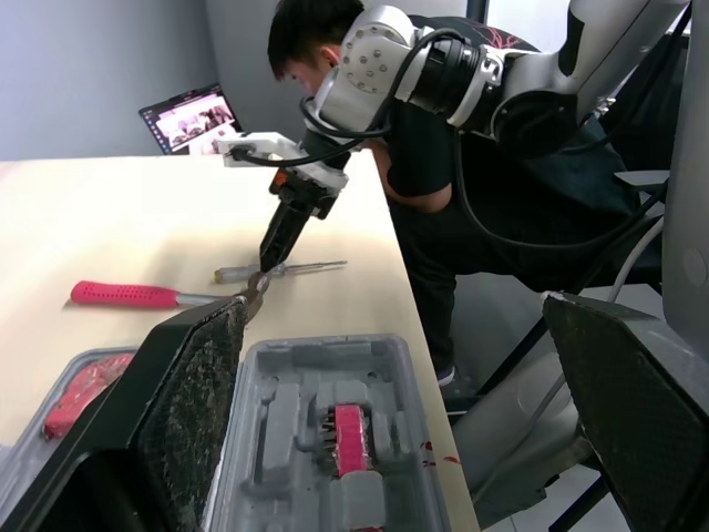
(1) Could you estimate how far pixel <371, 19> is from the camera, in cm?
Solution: About 30.7 cm
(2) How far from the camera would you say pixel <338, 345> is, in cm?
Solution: About 31.6 cm
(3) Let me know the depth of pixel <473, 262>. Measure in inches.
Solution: About 34.7 in
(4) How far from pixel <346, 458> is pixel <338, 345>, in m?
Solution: About 0.090 m
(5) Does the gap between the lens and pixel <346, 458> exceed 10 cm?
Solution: Yes
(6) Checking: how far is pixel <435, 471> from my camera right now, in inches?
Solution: About 9.4 in
